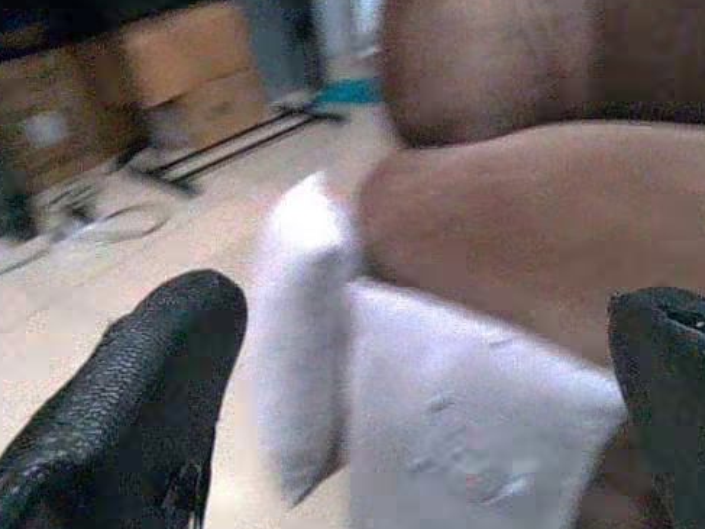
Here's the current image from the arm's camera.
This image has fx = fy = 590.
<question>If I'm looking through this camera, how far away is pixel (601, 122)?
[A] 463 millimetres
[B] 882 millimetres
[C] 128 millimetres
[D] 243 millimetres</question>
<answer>B</answer>
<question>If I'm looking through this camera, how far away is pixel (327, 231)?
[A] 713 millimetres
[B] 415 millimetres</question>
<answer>A</answer>
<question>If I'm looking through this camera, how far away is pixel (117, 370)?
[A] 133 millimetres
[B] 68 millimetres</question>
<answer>B</answer>
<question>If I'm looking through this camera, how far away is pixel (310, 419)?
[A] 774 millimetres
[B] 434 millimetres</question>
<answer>A</answer>
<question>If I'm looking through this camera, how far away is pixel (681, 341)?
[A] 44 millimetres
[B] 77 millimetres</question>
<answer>B</answer>
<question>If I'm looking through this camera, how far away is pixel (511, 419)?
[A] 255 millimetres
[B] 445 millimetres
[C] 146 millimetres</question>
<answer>B</answer>
